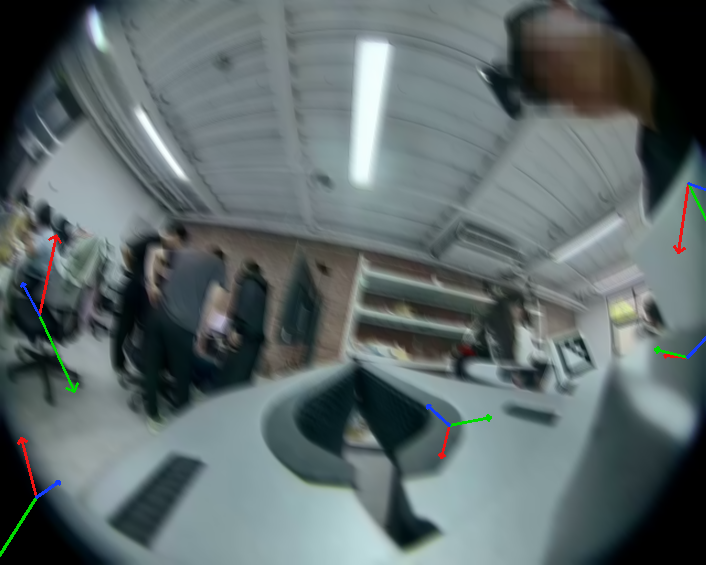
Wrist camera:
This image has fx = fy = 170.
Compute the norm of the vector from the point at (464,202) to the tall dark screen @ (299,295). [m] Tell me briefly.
Approximately 2.04m.
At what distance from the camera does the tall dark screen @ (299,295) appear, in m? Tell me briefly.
About 1.23m from the camera.
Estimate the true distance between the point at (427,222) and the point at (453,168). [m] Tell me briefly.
Straight line: 0.90m.
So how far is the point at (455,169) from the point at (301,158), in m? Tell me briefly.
Estimated: 1.68m.
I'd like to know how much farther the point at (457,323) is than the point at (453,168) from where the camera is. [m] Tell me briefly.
Roughly 0.87m.
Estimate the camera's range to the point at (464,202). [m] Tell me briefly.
About 1.64m.
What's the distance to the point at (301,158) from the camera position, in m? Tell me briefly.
About 1.59m from the camera.
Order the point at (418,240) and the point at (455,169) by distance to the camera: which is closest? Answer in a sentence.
The nearer one is the point at (455,169).
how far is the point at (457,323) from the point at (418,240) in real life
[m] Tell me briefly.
Close to 1.49m.
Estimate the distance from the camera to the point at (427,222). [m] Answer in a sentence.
Its depth is about 2.24m.
